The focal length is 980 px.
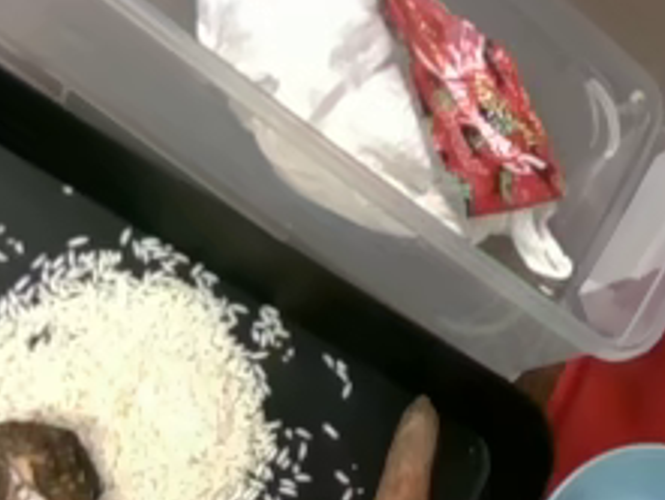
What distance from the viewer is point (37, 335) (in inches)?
14.21

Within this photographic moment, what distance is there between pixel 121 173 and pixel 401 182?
100 mm

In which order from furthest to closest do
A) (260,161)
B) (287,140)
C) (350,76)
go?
(350,76), (260,161), (287,140)

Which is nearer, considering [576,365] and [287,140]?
[287,140]

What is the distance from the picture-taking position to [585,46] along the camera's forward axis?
1.497 feet

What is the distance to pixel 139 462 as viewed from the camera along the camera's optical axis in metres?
0.354

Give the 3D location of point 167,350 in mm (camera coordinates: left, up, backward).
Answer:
(56, -36, -369)

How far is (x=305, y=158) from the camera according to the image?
1.022ft

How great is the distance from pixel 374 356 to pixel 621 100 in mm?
181

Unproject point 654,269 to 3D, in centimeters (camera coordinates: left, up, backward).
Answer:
(-11.4, -0.6, -33.5)

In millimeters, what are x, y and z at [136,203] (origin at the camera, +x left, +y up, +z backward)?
(66, 16, -373)

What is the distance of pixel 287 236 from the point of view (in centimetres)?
38.6

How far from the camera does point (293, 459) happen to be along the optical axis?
36.9 centimetres

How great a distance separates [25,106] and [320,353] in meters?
0.130

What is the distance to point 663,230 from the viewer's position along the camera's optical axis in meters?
0.356

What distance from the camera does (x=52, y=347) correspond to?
360 mm

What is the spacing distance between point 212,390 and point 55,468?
2.40 inches

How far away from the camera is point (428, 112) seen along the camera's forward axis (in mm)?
395

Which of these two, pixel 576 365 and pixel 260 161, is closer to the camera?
pixel 260 161

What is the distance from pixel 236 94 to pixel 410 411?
0.142m

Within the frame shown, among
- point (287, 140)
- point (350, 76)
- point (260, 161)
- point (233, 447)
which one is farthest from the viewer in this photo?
point (350, 76)

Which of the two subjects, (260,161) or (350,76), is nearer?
(260,161)
